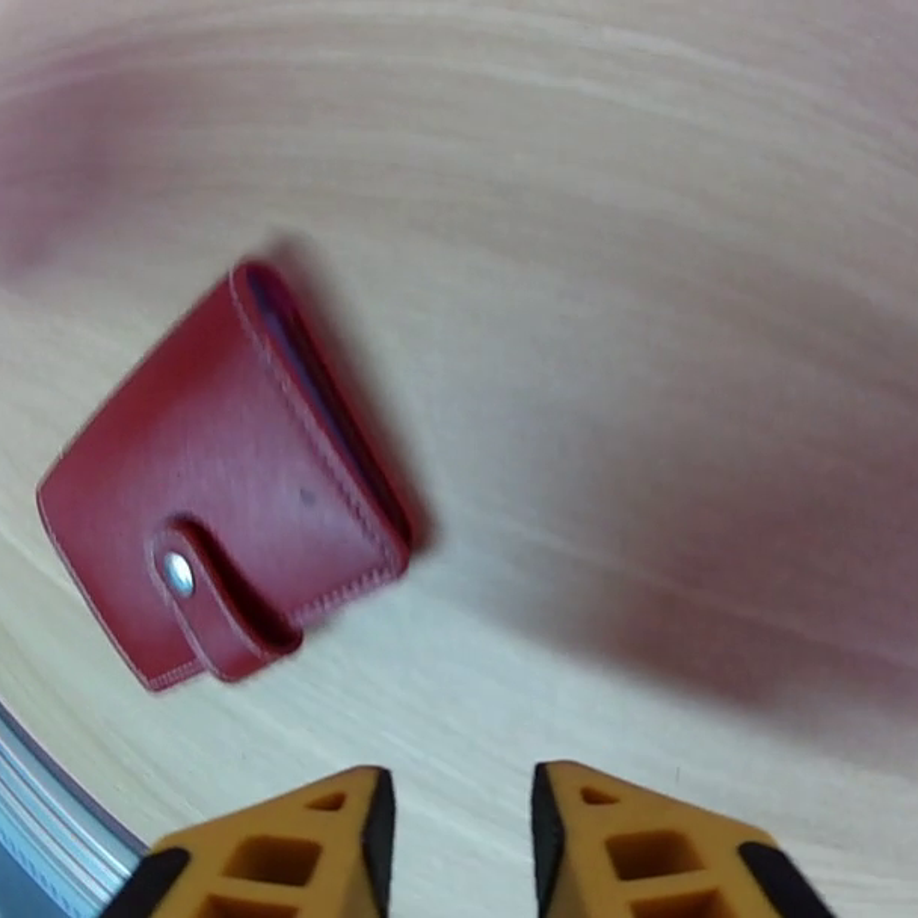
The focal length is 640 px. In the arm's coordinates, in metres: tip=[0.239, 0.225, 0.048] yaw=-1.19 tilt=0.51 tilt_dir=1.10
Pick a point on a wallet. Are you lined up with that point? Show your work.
Wallet: pixel (221, 508)
Where the gripper would land: (540, 684)
Offset right in the image ≈ -0.068 m
Offset up in the image ≈ 0.037 m
Image right, in the arm's axes = (cos(yaw), sin(yaw)) = (cos(-1.19), sin(-1.19)) = (0.372, -0.928)
Image up, in the arm's axes = (-sin(yaw), cos(yaw)) = (0.928, 0.372)
Move = offset right × image right + offset up × image up = -0.068 × (0.372, -0.928) + 0.037 × (0.928, 0.372) = (0.009, 0.077) m
Target = tip + move = (0.239, 0.225) + (0.009, 0.077) = (0.248, 0.302) m
Distance to move = √(0.009² + 0.077²) = 0.078 m
Lined up (within 0.02 m)? 0.078 ≥ 0.02, so no
